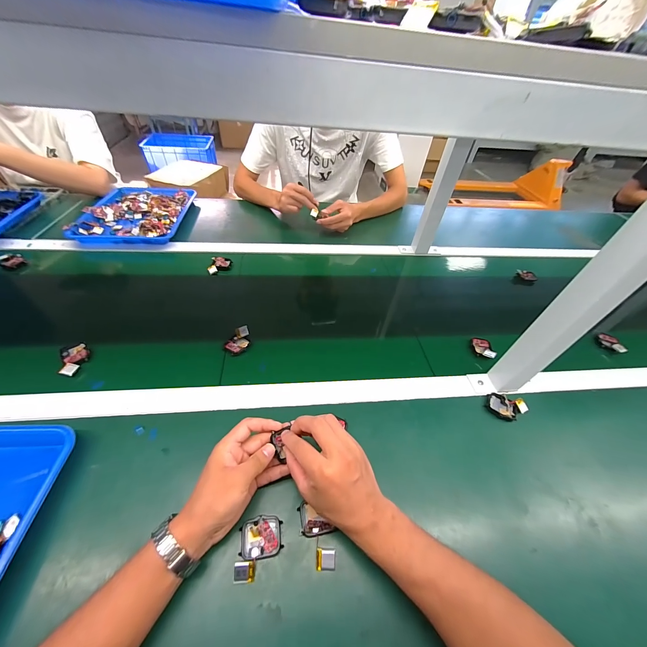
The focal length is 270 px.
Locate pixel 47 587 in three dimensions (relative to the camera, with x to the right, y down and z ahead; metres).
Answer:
(-0.279, 0.267, 0.278)

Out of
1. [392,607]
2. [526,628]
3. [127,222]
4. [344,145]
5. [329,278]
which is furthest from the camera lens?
[329,278]

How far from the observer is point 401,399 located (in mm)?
451

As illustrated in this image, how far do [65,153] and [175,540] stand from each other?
112.7 centimetres

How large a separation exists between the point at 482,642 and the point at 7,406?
66.0 centimetres

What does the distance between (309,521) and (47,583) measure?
27.0cm

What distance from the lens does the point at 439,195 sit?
64.8cm

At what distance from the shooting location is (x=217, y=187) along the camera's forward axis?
79.52 inches

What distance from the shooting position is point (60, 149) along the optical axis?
82.5 centimetres

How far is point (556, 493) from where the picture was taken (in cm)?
37.6

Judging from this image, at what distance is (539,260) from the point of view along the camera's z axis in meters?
0.694

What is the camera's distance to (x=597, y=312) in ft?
1.116

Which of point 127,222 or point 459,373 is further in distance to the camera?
point 127,222

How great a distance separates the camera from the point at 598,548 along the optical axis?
0.332 m

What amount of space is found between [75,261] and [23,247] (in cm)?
39.4

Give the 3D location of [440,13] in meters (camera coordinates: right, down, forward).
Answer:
(0.086, -0.226, 0.200)

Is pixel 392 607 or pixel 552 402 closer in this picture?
pixel 392 607

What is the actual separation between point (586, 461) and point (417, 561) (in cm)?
32.9

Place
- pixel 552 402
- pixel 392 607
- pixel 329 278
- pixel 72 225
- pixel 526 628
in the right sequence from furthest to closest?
pixel 329 278 → pixel 72 225 → pixel 552 402 → pixel 392 607 → pixel 526 628

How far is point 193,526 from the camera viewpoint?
0.273 meters

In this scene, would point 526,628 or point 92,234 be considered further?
point 92,234

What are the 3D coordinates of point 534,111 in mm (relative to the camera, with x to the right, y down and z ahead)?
(165, -165, 214)

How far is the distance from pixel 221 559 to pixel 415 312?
0.791 m
